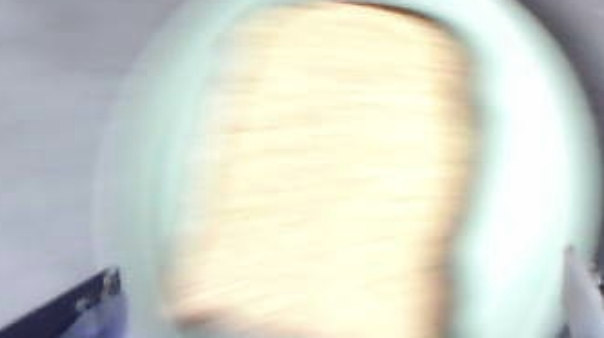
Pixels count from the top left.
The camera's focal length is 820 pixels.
Q: Distance, please: fingertips to the bread. Roughly is fine. Write numbers in words.
A: one hundred eighty-seven millimetres
Q: Could you work out how far sideways the hand needs to shift to line up with the pale green plate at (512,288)? Roughly is fine. Write numbers in words.
A: right by fifty-nine millimetres
Q: Report the distance the pale green plate lies ahead of the fingertips along the gripper's heading. Roughly is fine. Write numbers in words.
A: one hundred forty-two millimetres
